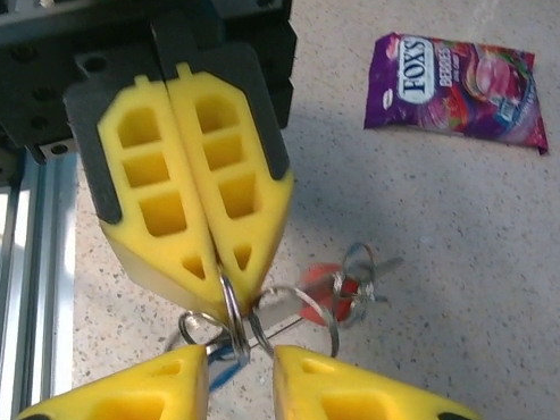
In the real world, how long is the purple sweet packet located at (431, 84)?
About 157 mm, I think.
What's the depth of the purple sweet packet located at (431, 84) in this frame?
Estimated at 421 mm.
